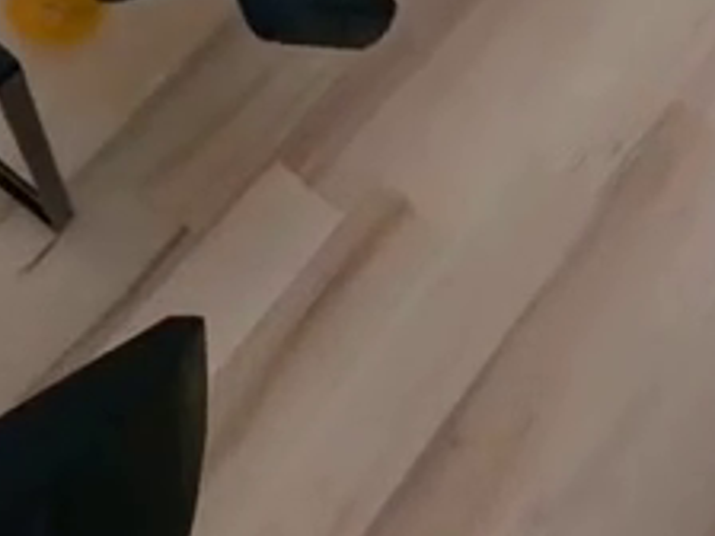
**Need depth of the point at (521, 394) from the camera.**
47.9 cm.

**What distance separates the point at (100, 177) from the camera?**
46.5 cm.

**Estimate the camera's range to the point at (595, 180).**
50.9 cm.

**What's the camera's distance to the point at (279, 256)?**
47.2 cm.

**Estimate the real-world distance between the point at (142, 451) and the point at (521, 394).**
40.5 cm.

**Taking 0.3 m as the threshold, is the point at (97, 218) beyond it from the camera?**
Yes.

